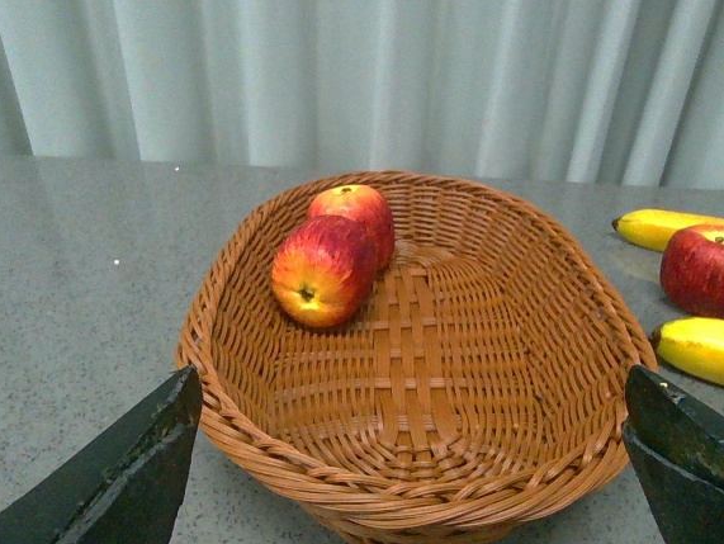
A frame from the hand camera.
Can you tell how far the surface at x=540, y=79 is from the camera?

roughly 61.6 centimeters

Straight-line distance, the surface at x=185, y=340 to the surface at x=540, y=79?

roughly 55.1 centimeters

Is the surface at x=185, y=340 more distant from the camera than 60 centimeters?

no

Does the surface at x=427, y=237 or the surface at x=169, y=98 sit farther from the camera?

the surface at x=169, y=98

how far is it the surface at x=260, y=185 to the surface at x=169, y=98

roughly 17.8 centimeters

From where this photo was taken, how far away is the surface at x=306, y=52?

roughly 62.3 centimeters

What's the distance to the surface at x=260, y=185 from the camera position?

roughly 60.4 centimeters

